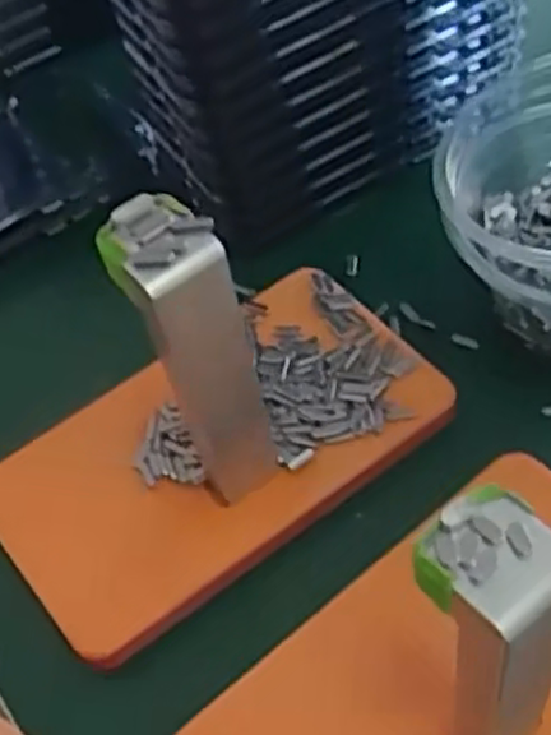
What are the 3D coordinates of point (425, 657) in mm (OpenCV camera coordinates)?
(49, 95, 293)

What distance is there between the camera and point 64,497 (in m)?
0.355

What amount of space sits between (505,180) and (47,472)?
0.215m

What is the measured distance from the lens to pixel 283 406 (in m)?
0.360

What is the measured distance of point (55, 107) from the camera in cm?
51.9

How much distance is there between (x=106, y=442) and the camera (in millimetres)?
369

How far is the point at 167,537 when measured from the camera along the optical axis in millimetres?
341

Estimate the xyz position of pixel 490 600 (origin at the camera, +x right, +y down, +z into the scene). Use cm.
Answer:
(4.6, 4.9, 19.1)

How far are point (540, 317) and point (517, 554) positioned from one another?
0.596ft

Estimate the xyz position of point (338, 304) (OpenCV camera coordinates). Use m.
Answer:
(0.026, -0.024, 0.393)

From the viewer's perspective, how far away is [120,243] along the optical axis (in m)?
0.272

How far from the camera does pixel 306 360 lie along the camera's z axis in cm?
37.5

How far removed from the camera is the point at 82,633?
32.1cm

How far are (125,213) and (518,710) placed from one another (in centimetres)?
19.0

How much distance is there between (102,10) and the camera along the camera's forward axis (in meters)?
0.531

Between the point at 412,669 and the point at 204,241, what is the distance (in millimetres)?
148

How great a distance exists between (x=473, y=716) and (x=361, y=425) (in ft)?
0.391

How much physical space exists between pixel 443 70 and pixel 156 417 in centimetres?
20.2
